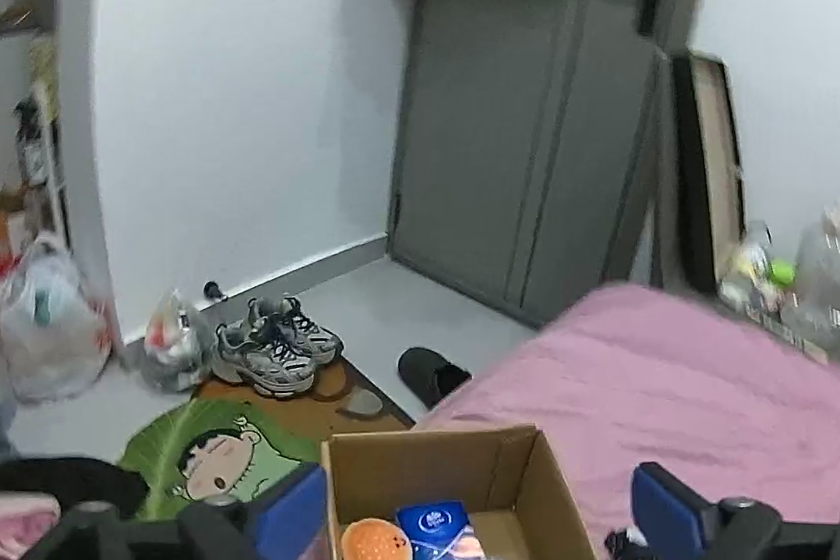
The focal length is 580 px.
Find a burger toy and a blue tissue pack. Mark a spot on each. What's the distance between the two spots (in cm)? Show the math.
Burger toy: pixel (376, 554), depth: about 36.8 cm
Blue tissue pack: pixel (439, 547), depth: about 38.6 cm
Gap across the image: about 4.1 cm
Depth gap = 38.6 - 36.8 = 1.8 cm
Straight-line distance = sqrt(gap across the image^2 + depth gap^2) = sqrt(4.1^2 + 1.8^2) = 4.5 cm
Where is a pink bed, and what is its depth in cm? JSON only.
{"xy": [762, 406], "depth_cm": 61.9}
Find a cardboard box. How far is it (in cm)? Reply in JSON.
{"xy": [571, 515], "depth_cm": 35.4}
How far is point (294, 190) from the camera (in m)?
1.40
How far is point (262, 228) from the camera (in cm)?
136.9
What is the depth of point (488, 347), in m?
1.49
